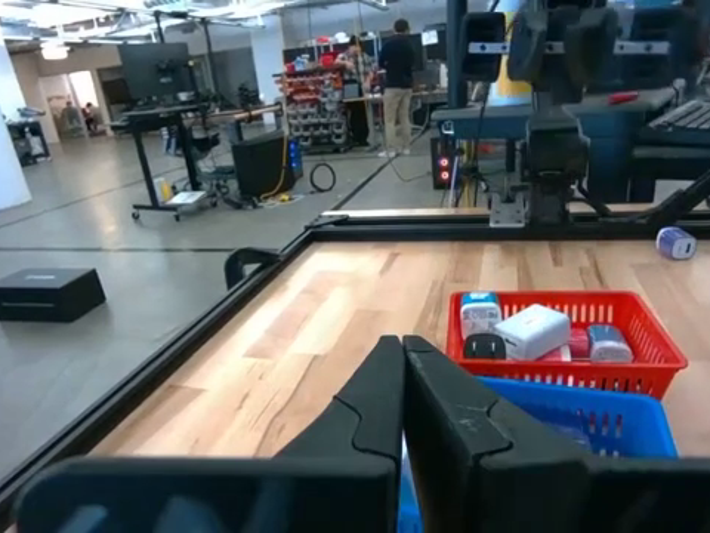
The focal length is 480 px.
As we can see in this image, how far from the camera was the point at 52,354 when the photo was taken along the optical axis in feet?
7.288

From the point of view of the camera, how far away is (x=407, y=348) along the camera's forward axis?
0.098m

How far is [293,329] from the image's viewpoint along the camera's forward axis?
0.518 m

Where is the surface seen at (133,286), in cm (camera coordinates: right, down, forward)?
(-133.0, 12.1, 287.5)

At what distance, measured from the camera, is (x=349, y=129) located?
198.81 inches

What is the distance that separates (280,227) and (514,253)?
9.902 ft

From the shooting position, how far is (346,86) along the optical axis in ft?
15.792

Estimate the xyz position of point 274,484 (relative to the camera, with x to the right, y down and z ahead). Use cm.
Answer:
(-0.6, 1.6, 3.5)

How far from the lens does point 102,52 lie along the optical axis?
498.8cm

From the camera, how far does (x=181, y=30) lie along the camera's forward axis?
474.3cm

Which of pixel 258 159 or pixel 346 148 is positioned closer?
pixel 258 159

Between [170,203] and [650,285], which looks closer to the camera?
[650,285]

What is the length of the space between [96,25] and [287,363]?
5.596 metres

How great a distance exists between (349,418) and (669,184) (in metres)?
1.049

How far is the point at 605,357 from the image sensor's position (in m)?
0.351

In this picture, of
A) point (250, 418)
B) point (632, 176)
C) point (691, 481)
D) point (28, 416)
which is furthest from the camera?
point (28, 416)

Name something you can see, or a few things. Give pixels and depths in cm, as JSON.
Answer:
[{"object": "white block", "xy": [530, 329], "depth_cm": 36.0}]

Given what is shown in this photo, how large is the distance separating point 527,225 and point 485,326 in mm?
359
